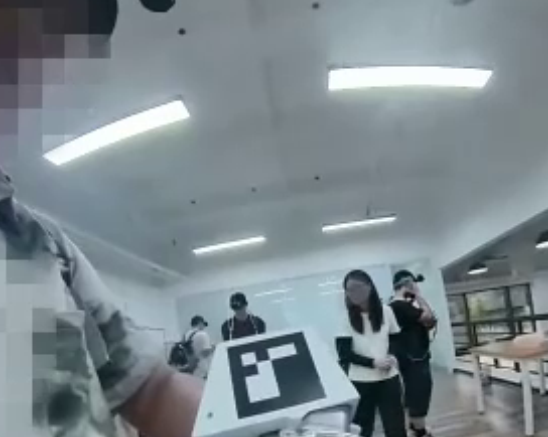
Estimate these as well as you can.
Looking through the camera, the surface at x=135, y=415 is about 0.33 m away.
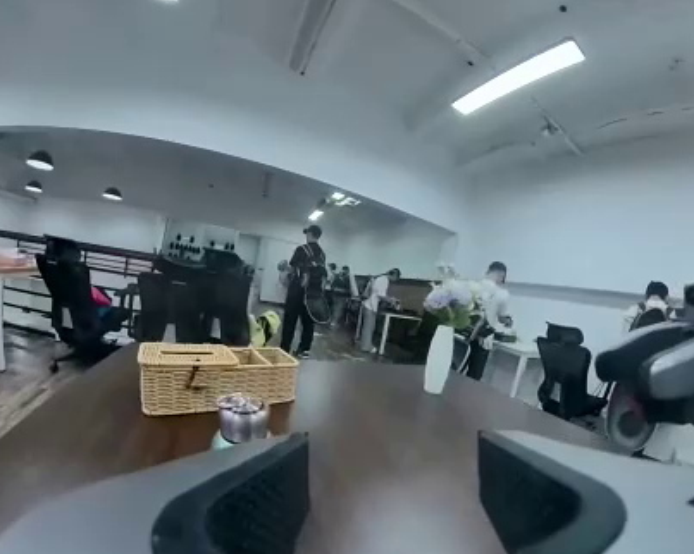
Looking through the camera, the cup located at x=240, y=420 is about 0.23 m away.
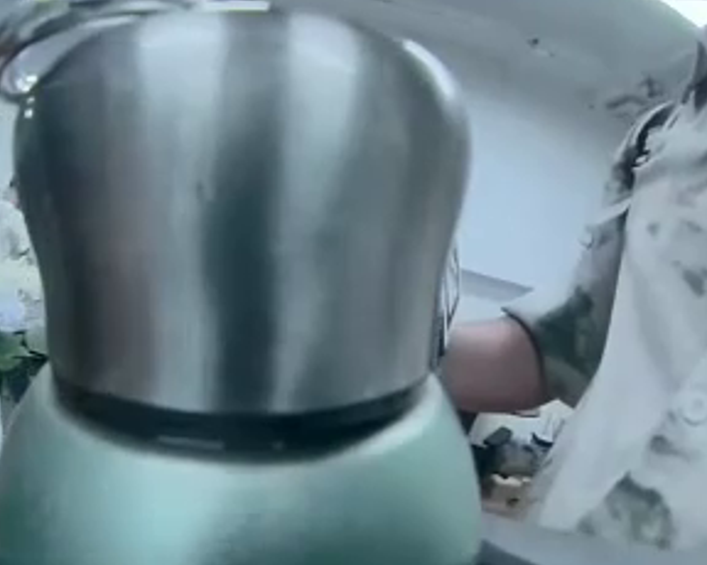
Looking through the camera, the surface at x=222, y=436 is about 0.05 m away.
